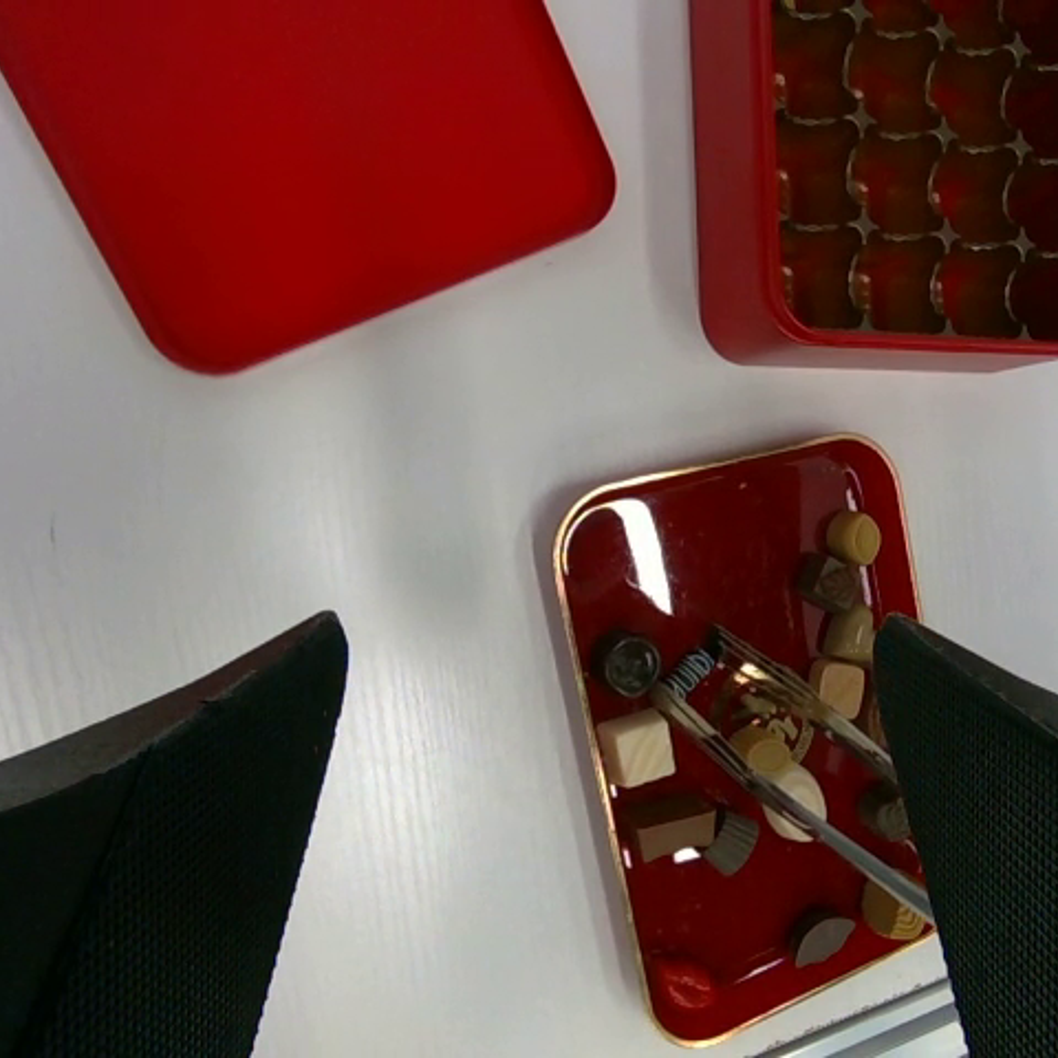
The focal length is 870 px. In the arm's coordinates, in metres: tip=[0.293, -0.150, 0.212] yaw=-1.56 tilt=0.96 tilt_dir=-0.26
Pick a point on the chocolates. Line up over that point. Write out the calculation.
Chocolates: at (638, 748)
Spot straight below the gripper: (425, 597)
Error right in the picture: about 0.082 m
Error up in the picture: about -0.061 m
Picture right, in the arm's axes = (cos(yaw), sin(yaw)) = (cos(-1.56), sin(-1.56)) = (0.011, -1.000)
Picture up, in the arm's axes = (-sin(yaw), cos(yaw)) = (1.000, 0.011)
Move = error right * picture right + error up * picture up = 0.082 * (0.011, -1.000) + (-0.061) * (1.000, 0.011) = (-0.060, -0.083) m
Target = tip + move = (0.293, -0.150) + (-0.060, -0.083) = (0.233, -0.233) m
Distance to move = sqrt((-0.060)^2 + (-0.083)^2) = 0.102 m
Lined up already (within 0.02 m)? 0.102 >= 0.02, so no
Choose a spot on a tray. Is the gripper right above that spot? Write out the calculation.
Tray: at (693, 552)
Spot straight below the gripper: (425, 597)
Error right in the picture: about 0.112 m
Error up in the picture: about 0.018 m
Picture right, in the arm's axes = (cos(yaw), sin(yaw)) = (cos(-1.56), sin(-1.56)) = (0.011, -1.000)
Picture up, in the arm's axes = (-sin(yaw), cos(yaw)) = (1.000, 0.011)
Move = error right * picture right + error up * picture up = 0.112 * (0.011, -1.000) + 0.018 * (1.000, 0.011) = (0.019, -0.112) m
Target = tip + move = (0.293, -0.150) + (0.019, -0.112) = (0.312, -0.262) m
Distance to move = sqrt(0.019^2 + (-0.112)^2) = 0.114 m
Lined up (within 0.02 m)? 0.114 >= 0.02, so no
